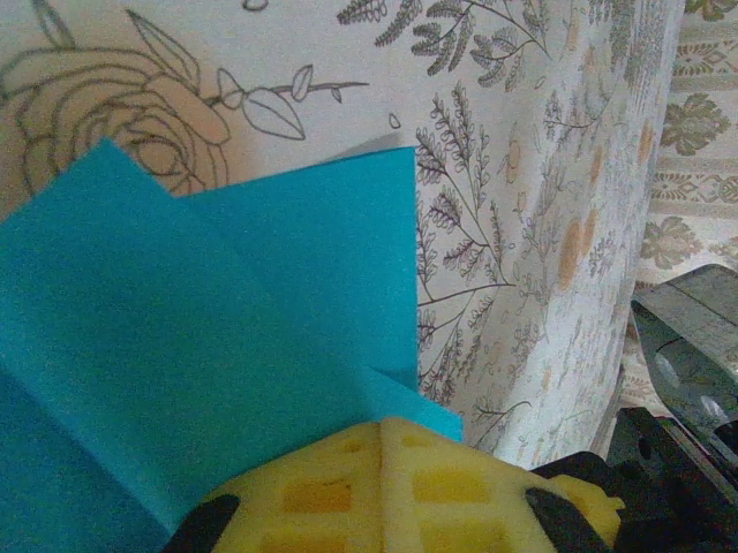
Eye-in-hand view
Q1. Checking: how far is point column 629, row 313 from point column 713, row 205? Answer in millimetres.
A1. Straight line: 160 mm.

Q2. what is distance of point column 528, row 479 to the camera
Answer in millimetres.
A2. 66 mm.

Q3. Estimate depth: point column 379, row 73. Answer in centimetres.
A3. Looks like 8.2 cm.

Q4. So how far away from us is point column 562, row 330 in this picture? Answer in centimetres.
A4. 25.0 cm, roughly.

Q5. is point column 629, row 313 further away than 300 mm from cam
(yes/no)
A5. Yes.

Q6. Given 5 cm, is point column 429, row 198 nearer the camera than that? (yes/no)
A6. No.

